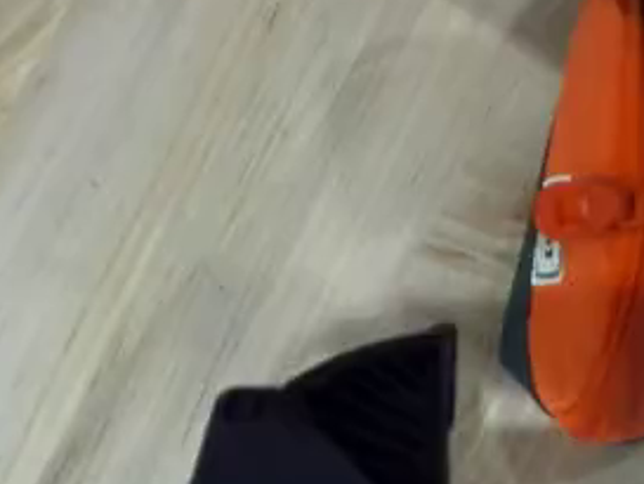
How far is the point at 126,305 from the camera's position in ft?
1.204

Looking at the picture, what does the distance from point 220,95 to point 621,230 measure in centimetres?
19.4

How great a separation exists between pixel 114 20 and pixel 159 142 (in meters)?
0.058

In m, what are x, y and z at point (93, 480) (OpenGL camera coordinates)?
(-0.090, -0.096, -0.358)

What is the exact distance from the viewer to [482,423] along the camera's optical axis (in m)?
0.321

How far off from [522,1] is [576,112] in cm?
10.3

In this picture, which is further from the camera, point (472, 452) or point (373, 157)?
point (373, 157)

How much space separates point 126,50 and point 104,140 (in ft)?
0.129

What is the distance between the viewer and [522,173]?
334 millimetres

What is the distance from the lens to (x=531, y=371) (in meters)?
0.278

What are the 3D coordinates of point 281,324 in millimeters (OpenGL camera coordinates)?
(-15, -33, -349)

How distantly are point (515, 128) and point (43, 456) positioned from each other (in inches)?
9.12

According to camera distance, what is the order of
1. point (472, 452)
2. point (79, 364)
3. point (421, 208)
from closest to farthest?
point (472, 452), point (421, 208), point (79, 364)

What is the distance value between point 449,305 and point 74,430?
0.160 m

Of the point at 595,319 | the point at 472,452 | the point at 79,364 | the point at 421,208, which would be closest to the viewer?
the point at 595,319

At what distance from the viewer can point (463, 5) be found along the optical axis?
35.2cm

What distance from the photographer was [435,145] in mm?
345

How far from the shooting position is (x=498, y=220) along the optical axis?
1.093 ft

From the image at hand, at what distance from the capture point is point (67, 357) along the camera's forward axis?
1.213 feet

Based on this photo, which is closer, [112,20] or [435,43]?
[435,43]

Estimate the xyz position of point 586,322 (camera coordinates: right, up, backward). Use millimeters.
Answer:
(79, -24, -250)

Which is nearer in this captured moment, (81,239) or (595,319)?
(595,319)

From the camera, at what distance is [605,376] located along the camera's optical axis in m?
0.250
